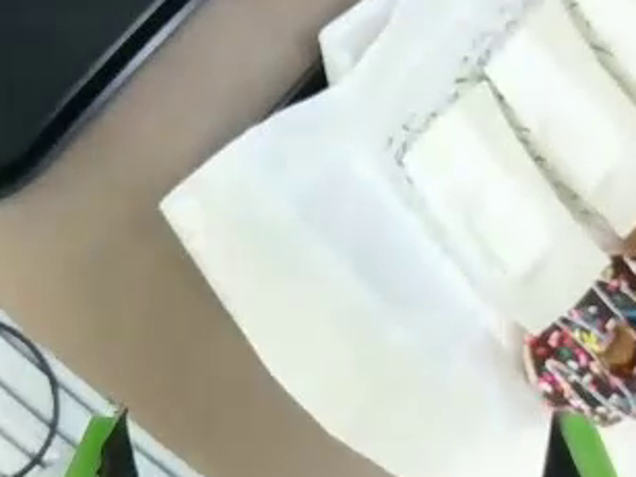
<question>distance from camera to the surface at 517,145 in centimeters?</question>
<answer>approximately 34.5 cm</answer>
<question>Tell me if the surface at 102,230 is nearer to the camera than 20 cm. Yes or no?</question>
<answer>no</answer>
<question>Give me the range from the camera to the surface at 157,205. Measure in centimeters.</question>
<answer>approximately 36.8 cm</answer>
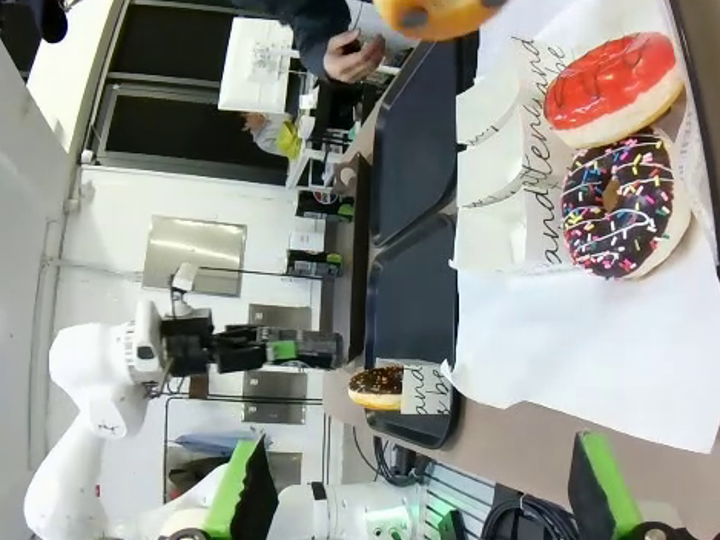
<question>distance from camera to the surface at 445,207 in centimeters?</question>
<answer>approximately 63.8 cm</answer>
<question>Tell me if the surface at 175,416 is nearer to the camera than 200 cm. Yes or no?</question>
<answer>no</answer>
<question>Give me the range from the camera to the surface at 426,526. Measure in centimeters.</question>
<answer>approximately 93.5 cm</answer>
